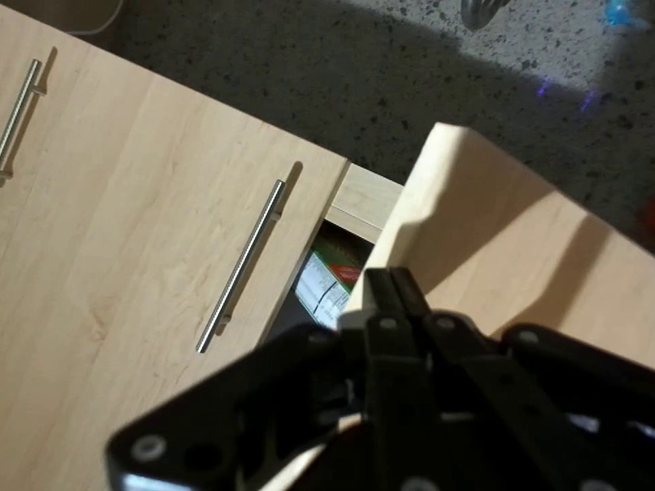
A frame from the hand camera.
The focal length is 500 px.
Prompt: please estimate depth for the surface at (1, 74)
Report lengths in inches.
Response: 27.1 inches

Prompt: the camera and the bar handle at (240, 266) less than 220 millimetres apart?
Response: No

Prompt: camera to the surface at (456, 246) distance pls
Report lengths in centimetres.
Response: 17.6 centimetres

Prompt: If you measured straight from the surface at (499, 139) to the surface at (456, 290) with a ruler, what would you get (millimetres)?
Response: 656 millimetres

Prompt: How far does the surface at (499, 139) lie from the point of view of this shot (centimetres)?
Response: 77.4 centimetres

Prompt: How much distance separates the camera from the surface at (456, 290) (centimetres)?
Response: 17.9 centimetres

